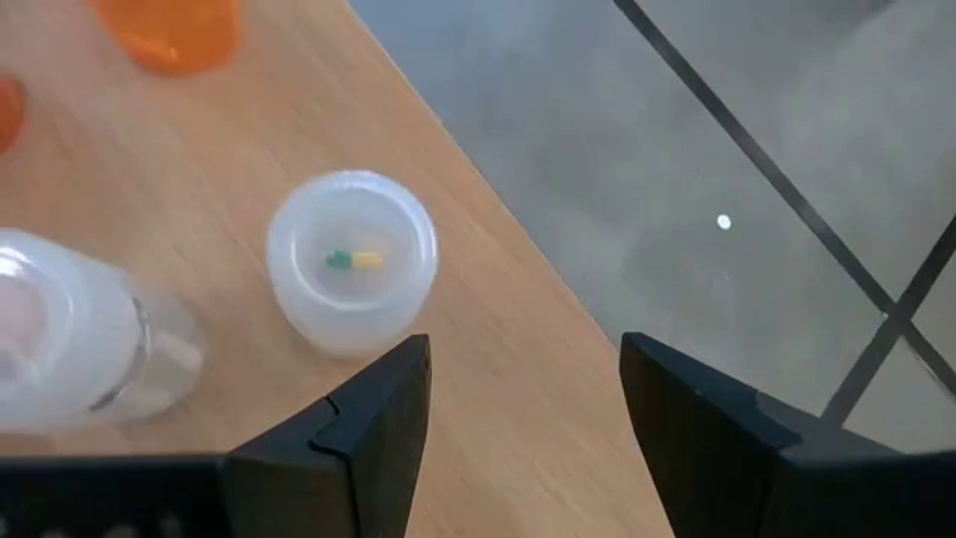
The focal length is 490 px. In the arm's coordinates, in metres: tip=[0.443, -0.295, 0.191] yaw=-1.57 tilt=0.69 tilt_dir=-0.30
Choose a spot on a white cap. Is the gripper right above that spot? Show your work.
White cap: pixel (350, 214)
Where the gripper would land: (485, 369)
Offset right in the image ≈ -0.043 m
Offset up in the image ≈ 0.034 m
Image right, in the arm's axes = (cos(yaw), sin(yaw)) = (cos(-1.57), sin(-1.57)) = (0.001, -1.000)
Image up, in the arm's axes = (-sin(yaw), cos(yaw)) = (1.000, 0.001)
Move = offset right × image right + offset up × image up = -0.043 × (0.001, -1.000) + 0.034 × (1.000, 0.001) = (0.034, 0.043) m
New position = tip + move = (0.443, -0.295) + (0.034, 0.043) = (0.477, -0.252) m
Length of the move = √(0.034² + 0.043²) = 0.055 m
Lined up (within 0.02 m)? 0.055 ≥ 0.02, so no
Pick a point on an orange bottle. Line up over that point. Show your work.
Orange bottle: pixel (177, 35)
Where the gripper would land: (485, 369)
Offset right in the image ≈ -0.095 m
Offset up in the image ≈ 0.087 m
Image right, in the arm's axes = (cos(yaw), sin(yaw)) = (cos(-1.57), sin(-1.57)) = (0.001, -1.000)
Image up, in the arm's axes = (-sin(yaw), cos(yaw)) = (1.000, 0.001)
Move = offset right × image right + offset up × image up = -0.095 × (0.001, -1.000) + 0.087 × (1.000, 0.001) = (0.087, 0.095) m
New position = tip + move = (0.443, -0.295) + (0.087, 0.095) = (0.530, -0.200) m
Length of the move = √(0.087² + 0.095²) = 0.129 m
Lined up to begin with (within 0.02 m)? 0.129 ≥ 0.02, so no
